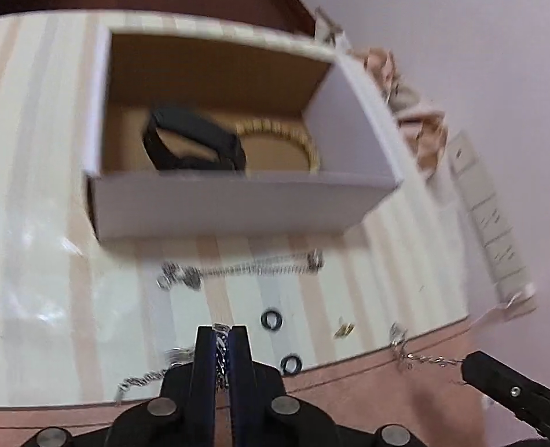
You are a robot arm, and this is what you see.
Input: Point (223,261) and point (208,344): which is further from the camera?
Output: Point (223,261).
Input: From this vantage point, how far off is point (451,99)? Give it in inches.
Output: 30.9 inches.
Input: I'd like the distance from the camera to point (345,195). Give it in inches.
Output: 8.3 inches.
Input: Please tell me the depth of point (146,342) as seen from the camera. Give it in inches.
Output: 7.0 inches.
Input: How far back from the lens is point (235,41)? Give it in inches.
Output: 8.8 inches.
